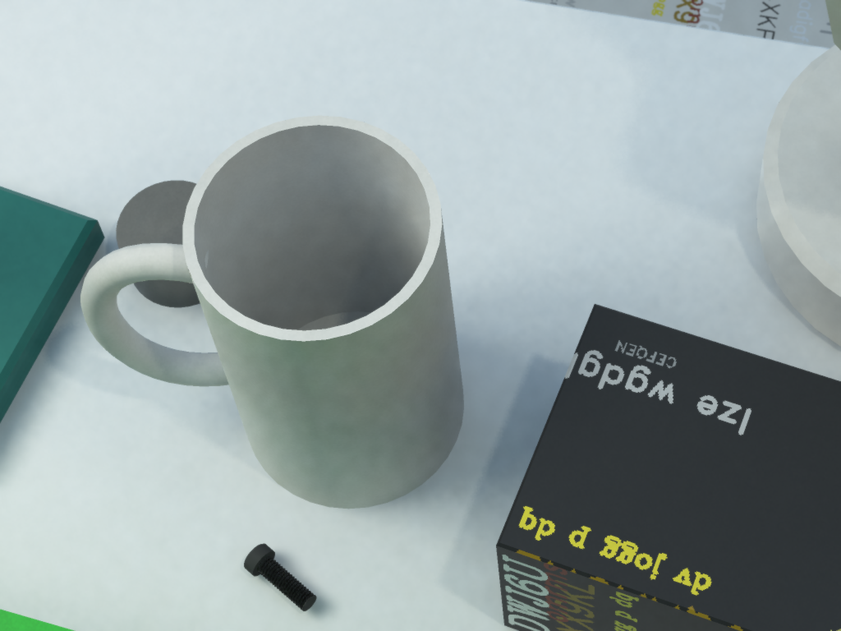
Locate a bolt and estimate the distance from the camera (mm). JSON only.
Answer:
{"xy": [278, 576], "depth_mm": 586}

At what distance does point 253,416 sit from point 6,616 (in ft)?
0.30

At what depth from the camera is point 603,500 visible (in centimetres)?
52.9

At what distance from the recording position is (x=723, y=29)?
1591 mm

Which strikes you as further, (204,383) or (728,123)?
(728,123)

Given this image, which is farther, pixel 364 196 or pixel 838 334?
pixel 838 334

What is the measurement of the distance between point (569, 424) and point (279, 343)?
0.276ft

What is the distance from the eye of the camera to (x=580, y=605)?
540mm

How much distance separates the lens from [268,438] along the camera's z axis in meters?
0.57

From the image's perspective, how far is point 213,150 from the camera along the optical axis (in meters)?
0.67

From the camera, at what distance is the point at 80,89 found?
68.0 cm

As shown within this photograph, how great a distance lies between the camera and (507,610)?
56.8 cm

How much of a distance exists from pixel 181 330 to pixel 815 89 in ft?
0.69

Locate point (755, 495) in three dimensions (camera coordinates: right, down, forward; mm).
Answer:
(87, 47, 526)

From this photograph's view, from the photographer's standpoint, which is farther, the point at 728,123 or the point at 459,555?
the point at 728,123

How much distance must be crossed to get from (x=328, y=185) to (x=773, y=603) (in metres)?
0.17

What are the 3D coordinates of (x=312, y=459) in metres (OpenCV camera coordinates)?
(-0.031, 0.041, 0.573)

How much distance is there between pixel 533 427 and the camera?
2.002ft
